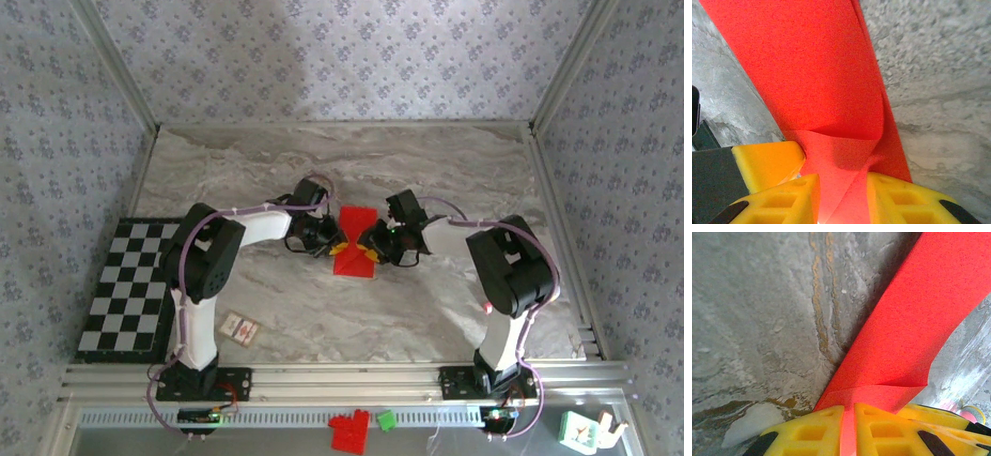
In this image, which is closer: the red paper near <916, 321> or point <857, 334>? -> Point <857, 334>.
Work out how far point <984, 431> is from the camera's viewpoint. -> 14.0 centimeters.
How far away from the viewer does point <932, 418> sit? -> 13.7 centimeters.
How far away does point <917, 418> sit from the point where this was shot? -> 13.8 centimeters.
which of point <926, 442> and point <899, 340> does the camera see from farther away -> Point <899, 340>.
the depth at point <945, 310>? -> 10.4 centimeters.
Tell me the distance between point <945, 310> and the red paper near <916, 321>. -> 2.7 centimeters.
